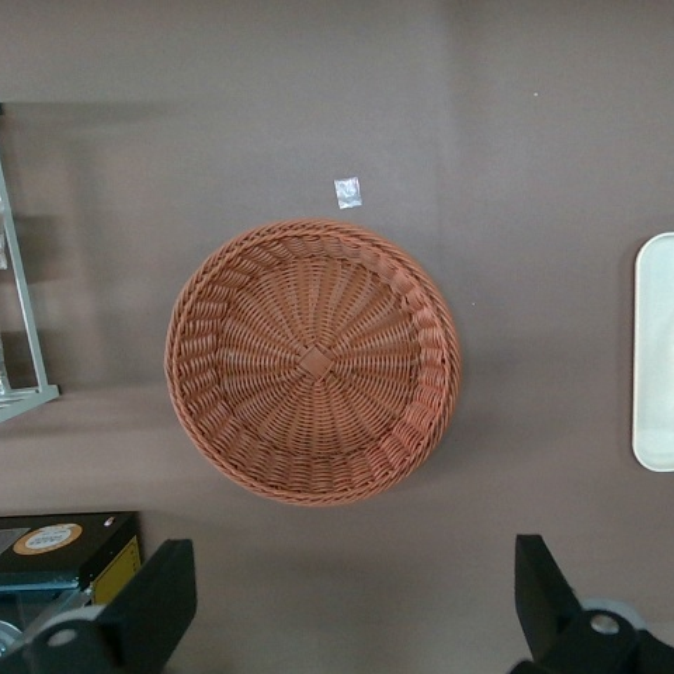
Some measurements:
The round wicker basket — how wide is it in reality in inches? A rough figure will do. 12 inches
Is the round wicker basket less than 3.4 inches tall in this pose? Yes
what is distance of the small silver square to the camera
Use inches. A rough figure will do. 23 inches
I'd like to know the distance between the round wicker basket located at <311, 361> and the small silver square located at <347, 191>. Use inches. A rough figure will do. 7 inches
